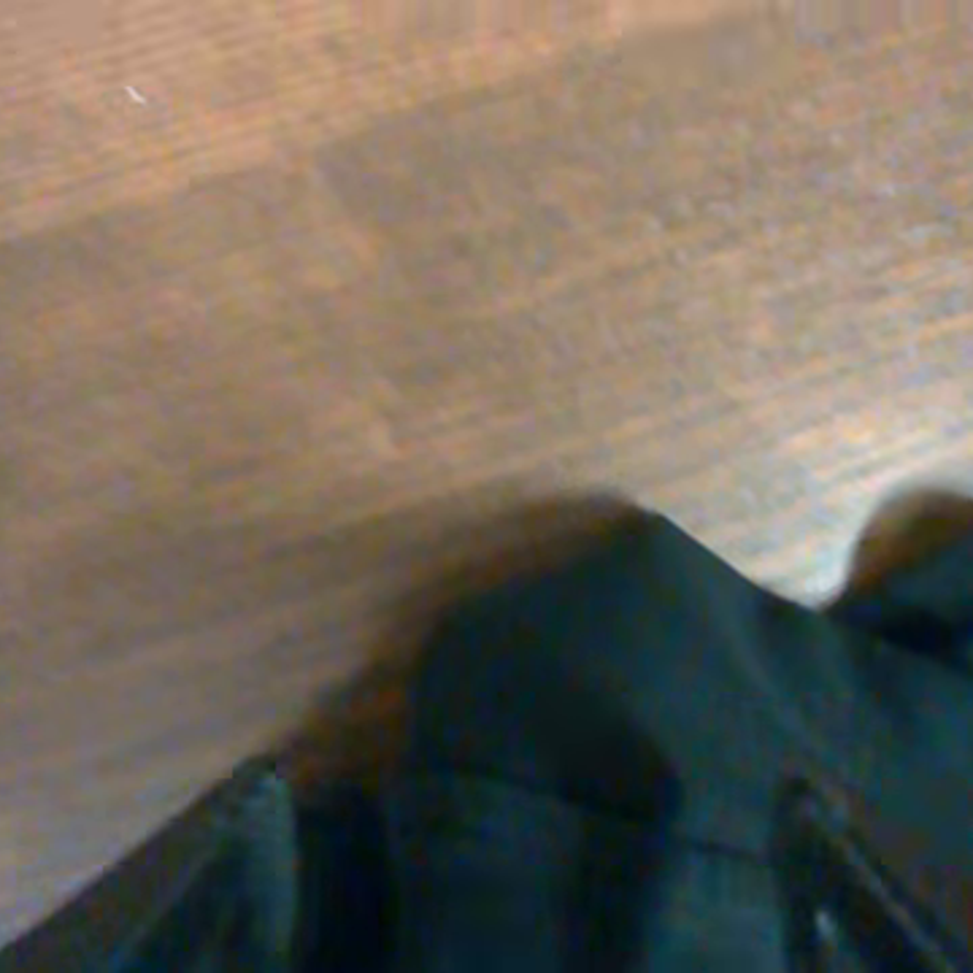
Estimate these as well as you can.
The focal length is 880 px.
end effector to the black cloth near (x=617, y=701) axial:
4 centimetres
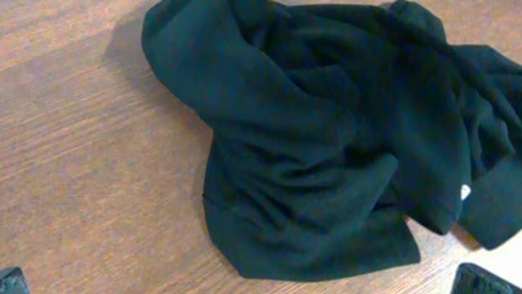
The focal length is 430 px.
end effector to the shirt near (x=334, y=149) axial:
22 centimetres
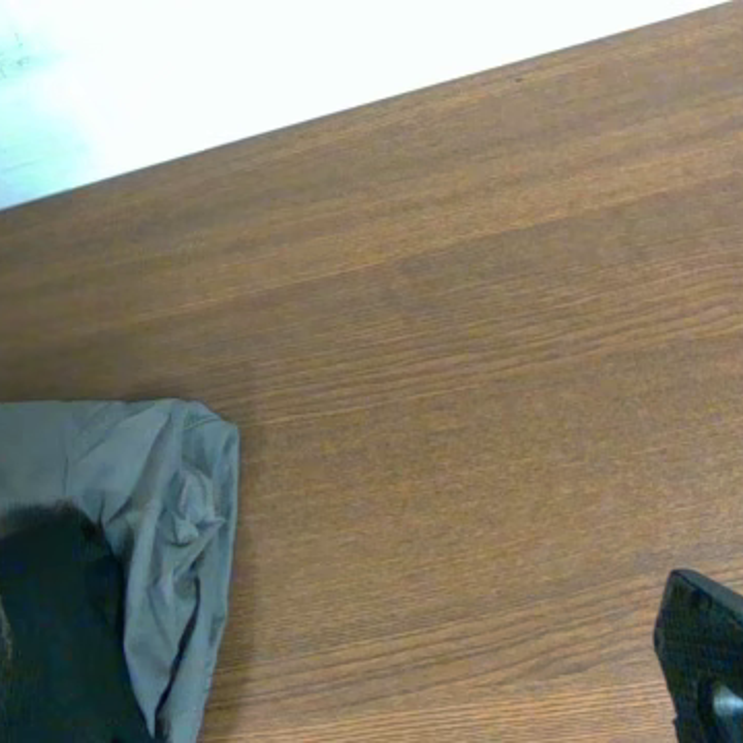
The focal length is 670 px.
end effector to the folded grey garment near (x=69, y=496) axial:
26 centimetres
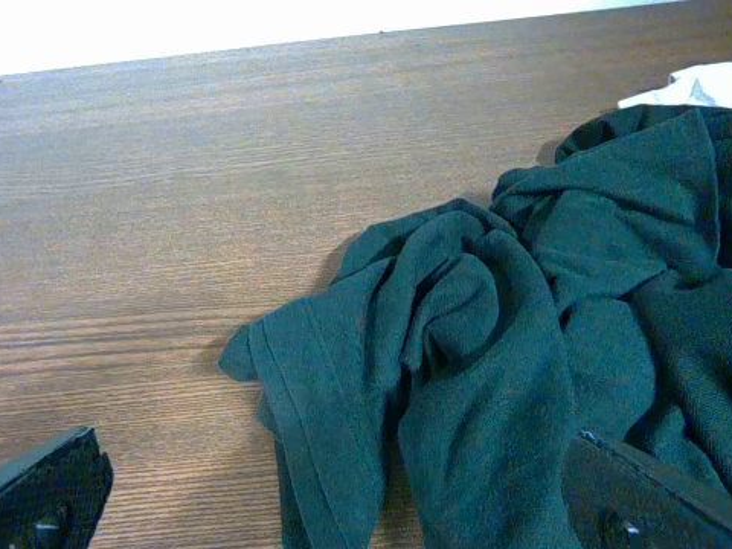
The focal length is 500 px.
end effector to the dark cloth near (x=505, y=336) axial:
8 centimetres
